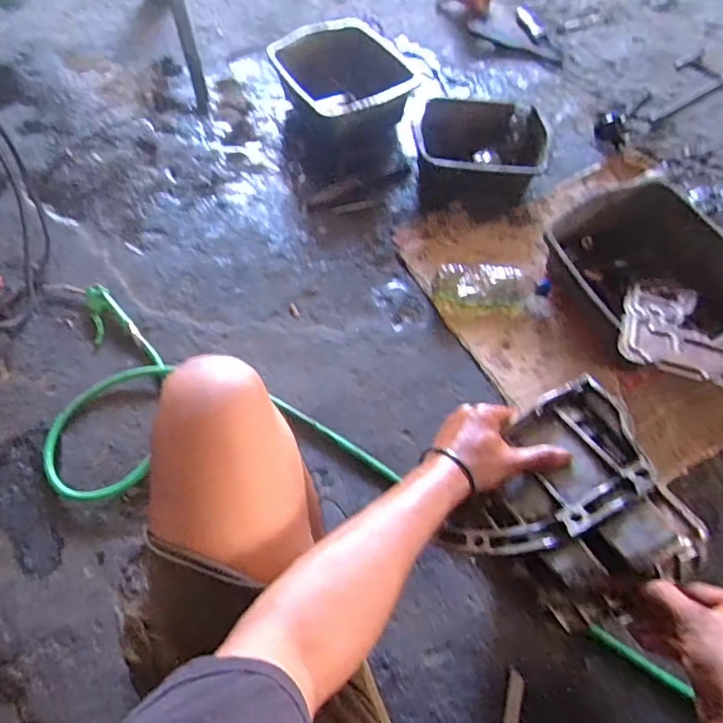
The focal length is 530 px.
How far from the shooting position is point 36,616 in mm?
762

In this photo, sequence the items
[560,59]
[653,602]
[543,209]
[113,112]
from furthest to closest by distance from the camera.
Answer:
[560,59], [113,112], [543,209], [653,602]

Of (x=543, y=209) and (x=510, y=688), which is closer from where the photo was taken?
(x=510, y=688)

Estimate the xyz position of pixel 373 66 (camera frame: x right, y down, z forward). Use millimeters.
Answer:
(19, -667, 1185)

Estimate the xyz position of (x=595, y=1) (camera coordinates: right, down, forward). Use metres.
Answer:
(0.680, -1.069, 1.631)

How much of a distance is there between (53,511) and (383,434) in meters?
0.578

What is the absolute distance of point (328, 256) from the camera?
111.1cm

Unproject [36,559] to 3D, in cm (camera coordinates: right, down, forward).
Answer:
(-52.7, 31.8, 79.8)

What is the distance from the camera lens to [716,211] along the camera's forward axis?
1.263 m

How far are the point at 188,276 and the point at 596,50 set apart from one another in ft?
4.202

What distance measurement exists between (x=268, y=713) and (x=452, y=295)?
879 millimetres

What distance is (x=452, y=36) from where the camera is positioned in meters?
1.501

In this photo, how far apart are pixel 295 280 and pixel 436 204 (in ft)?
1.115

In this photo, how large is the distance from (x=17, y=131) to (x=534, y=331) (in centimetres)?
135.8

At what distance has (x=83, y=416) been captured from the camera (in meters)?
0.905

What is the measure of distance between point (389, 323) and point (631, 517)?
2.007 ft

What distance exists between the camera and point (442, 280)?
3.474 feet

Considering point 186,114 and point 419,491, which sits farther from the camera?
point 186,114

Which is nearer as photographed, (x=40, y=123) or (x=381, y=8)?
(x=40, y=123)

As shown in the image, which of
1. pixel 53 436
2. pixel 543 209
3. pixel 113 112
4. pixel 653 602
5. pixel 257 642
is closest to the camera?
pixel 257 642

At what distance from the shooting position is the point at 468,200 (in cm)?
113.7

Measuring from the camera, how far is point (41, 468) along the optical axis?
2.791ft

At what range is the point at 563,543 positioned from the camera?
519 mm
